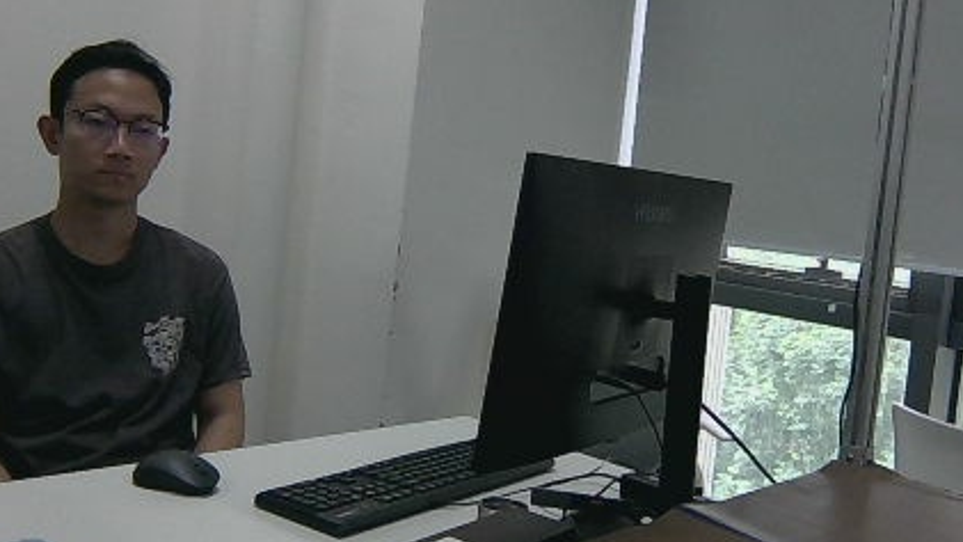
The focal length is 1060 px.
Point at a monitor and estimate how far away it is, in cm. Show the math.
Pixel: (616, 243)
Endpoints: (588, 450), (635, 168)
Span in the image = √((635 − 588)² + (450 − 168)²) = 286 px
Real span ≈ 31.5 cm
Depth = focal length × real span / span in the image = 1060 × 31.5 / 286 = 116.7 cm
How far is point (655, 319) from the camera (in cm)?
123.6
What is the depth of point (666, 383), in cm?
126.2
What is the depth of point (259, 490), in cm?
129.7
